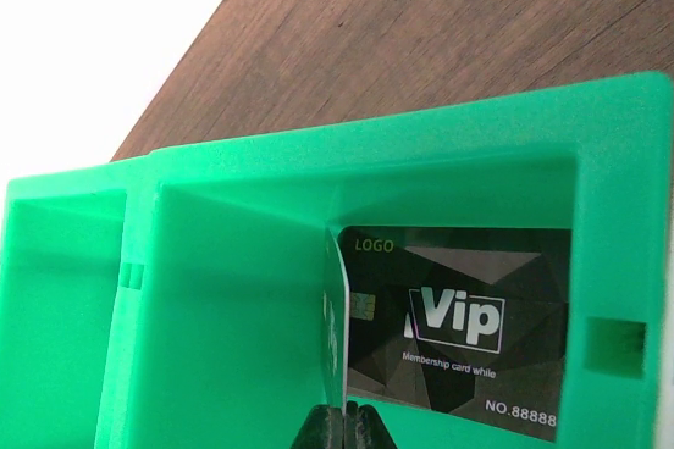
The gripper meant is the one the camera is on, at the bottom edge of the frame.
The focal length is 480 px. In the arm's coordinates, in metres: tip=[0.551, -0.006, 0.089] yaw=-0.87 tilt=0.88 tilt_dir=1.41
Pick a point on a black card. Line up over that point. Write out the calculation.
Black card: pixel (458, 310)
Spot straight below the gripper: (460, 410)
Error right in the image ≈ 0.003 m
Error up in the image ≈ 0.028 m
Image right, in the arm's axes = (cos(yaw), sin(yaw)) = (cos(-0.87), sin(-0.87)) = (0.645, -0.764)
Image up, in the arm's axes = (-sin(yaw), cos(yaw)) = (0.764, 0.645)
Move = error right × image right + error up × image up = 0.003 × (0.645, -0.764) + 0.028 × (0.764, 0.645) = (0.023, 0.016) m
New position = tip + move = (0.551, -0.006) + (0.023, 0.016) = (0.574, 0.010) m
Length of the move = √(0.023² + 0.016²) = 0.028 m
Lined up to begin with (within 0.02 m)? 0.028 ≥ 0.02, so no
